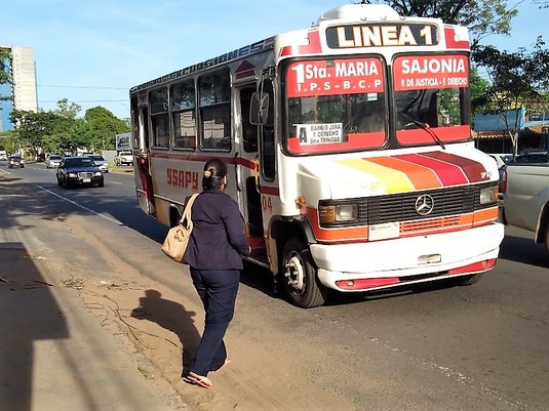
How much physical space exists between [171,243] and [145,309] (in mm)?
2729

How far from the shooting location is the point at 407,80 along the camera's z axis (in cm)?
662

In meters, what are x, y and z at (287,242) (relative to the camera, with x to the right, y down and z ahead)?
(0.15, 0.41, 6.63)

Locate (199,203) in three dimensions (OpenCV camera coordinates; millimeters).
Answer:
(-548, -15, 4404)

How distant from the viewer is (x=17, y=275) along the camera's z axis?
8.07 m

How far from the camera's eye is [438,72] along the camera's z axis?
684cm

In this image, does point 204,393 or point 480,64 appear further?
point 480,64

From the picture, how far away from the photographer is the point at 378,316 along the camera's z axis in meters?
6.18

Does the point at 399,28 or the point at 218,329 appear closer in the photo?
the point at 218,329

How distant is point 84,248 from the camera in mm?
11516

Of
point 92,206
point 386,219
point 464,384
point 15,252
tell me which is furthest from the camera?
point 92,206

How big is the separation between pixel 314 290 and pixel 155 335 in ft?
5.56

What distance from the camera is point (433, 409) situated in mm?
4040

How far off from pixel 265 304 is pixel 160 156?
489 cm

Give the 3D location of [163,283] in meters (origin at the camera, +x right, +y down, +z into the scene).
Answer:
(-1.55, 1.09, 8.43)

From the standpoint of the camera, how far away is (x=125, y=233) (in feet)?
45.0

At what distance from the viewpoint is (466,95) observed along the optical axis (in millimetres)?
7092

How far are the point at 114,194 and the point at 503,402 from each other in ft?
73.9

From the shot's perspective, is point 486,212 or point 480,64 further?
point 480,64

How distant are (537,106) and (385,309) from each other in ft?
125

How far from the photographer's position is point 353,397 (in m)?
4.29

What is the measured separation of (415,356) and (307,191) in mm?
1964

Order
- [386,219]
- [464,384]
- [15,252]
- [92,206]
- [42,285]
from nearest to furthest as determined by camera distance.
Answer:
[464,384] → [386,219] → [42,285] → [15,252] → [92,206]
